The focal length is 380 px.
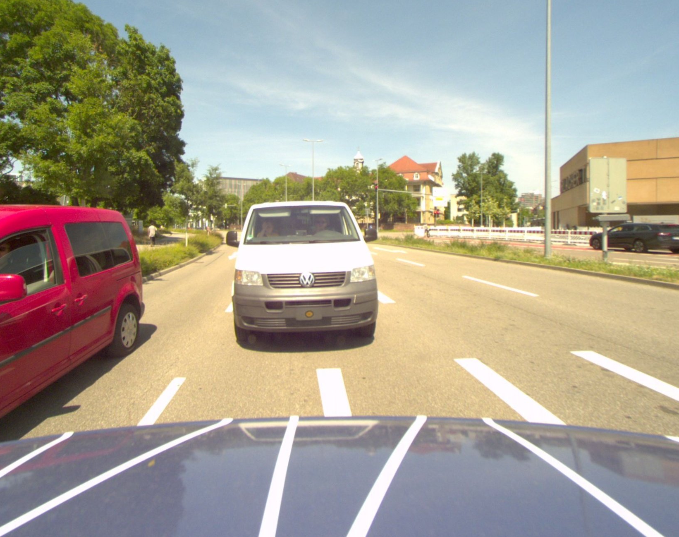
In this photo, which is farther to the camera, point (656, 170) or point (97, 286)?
point (656, 170)

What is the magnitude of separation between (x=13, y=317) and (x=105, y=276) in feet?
5.66

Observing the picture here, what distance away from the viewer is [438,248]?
23.1m

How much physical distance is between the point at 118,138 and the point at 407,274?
30.5 feet

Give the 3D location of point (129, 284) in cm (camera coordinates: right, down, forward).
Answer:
(-271, 20, 456)

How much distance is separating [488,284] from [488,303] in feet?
8.39

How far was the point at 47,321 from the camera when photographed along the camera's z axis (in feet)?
9.65

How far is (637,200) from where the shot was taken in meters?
30.7

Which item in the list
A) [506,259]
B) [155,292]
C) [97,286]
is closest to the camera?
[97,286]

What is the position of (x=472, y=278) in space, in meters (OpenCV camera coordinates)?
(3.73, 0.22, 11.59)

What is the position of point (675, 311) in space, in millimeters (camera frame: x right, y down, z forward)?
(5791, 685, 7529)

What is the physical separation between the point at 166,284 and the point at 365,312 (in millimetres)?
8405

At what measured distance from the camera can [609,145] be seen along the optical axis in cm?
3078

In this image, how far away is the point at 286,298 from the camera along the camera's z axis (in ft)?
14.7

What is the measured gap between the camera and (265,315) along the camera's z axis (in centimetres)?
427

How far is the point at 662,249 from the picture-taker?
750 inches

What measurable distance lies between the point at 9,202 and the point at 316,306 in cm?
3912

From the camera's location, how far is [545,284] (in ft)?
34.3

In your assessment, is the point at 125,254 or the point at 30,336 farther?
the point at 125,254

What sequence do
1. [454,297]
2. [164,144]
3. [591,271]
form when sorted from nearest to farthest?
[454,297] → [591,271] → [164,144]

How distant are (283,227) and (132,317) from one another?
2.59 m

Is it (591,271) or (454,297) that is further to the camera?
(591,271)

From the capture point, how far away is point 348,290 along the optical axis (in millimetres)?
4879
